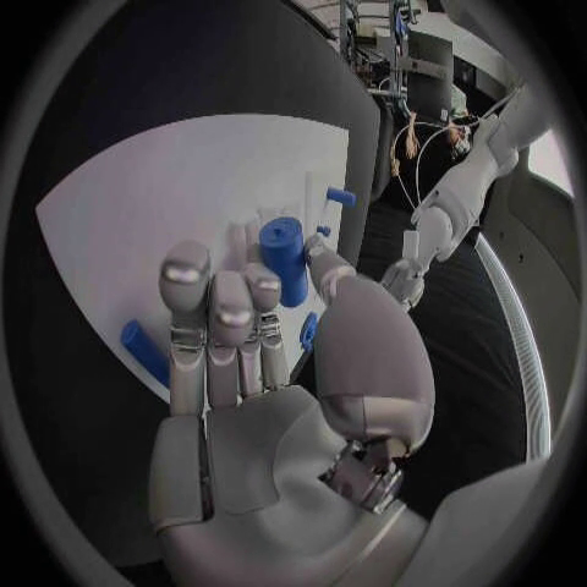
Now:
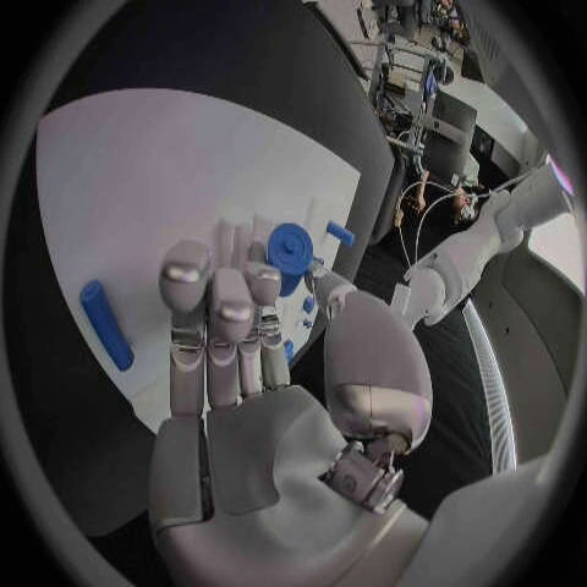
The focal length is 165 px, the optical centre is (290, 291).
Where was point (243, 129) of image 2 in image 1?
[232, 130]
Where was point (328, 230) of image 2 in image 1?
[328, 197]
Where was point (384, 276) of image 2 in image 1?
[390, 229]
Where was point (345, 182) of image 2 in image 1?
[336, 147]
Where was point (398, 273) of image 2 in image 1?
[403, 221]
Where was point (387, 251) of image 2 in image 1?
[389, 203]
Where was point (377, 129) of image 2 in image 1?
[357, 85]
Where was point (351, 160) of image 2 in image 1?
[338, 123]
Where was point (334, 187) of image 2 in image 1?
[326, 156]
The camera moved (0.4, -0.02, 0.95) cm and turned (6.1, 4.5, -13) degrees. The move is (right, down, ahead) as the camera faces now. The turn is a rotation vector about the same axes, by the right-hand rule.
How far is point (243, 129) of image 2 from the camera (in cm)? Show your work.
In image 1: (232, 130)
Lens distortion: too large to triangulate
Depth by eye ≈ 9.1 cm
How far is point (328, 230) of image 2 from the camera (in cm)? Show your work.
In image 1: (328, 197)
Lens distortion: too large to triangulate
Depth by eye ≈ 25.1 cm
